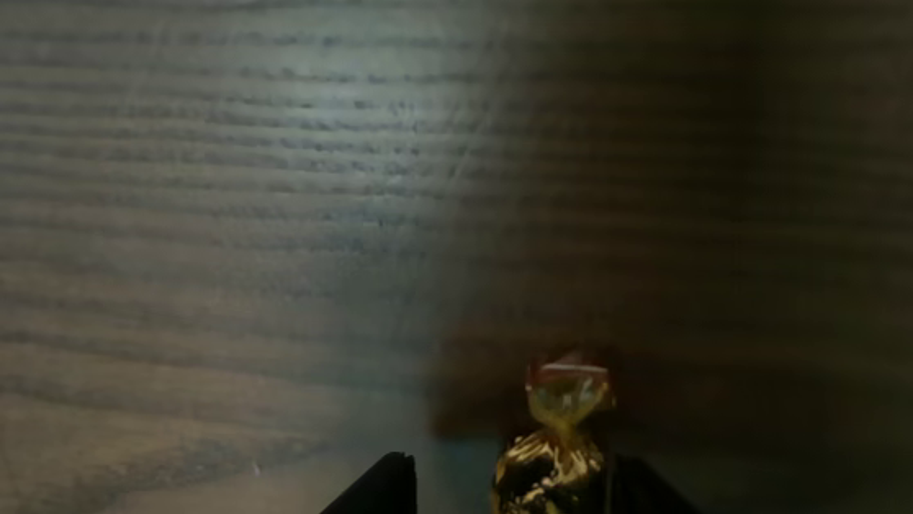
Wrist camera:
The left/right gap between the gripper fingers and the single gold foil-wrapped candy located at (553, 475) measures 0.5 cm right.
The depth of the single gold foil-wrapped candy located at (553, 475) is 8.8 cm.
